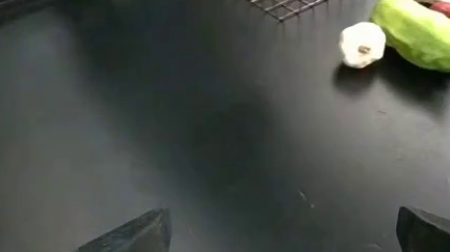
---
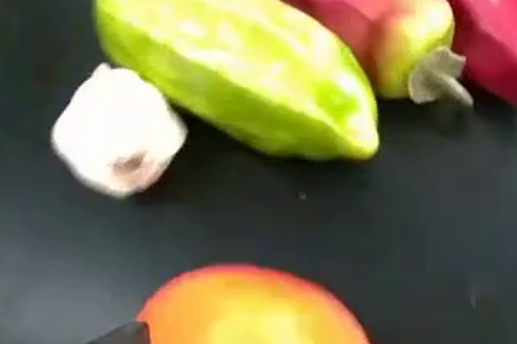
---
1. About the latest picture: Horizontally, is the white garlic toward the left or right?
Left.
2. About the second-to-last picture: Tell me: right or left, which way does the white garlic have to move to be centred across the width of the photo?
Left.
